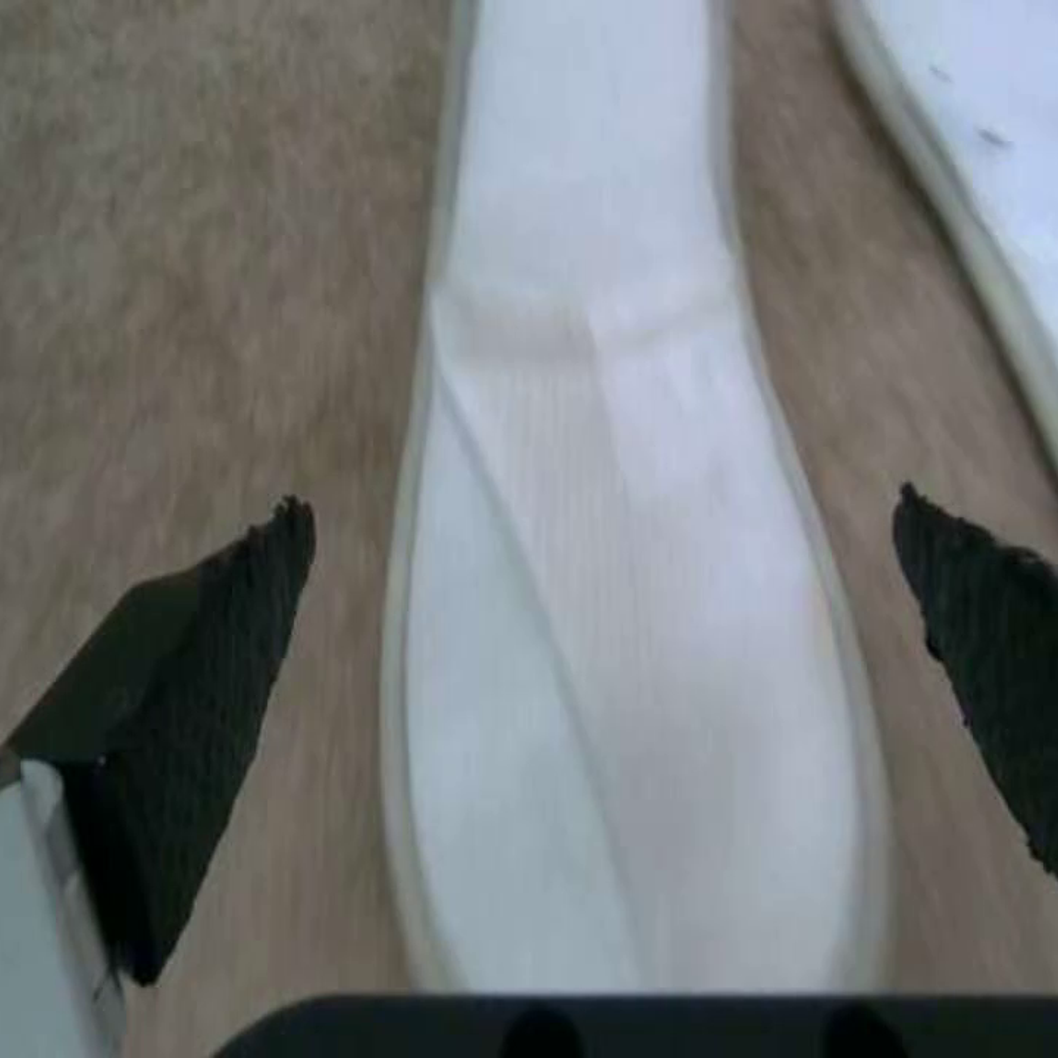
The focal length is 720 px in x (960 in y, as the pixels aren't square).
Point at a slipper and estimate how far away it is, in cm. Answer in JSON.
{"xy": [684, 828], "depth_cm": 15.1}
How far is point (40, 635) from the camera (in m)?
0.184
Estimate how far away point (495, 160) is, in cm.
22.2
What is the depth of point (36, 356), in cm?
21.2
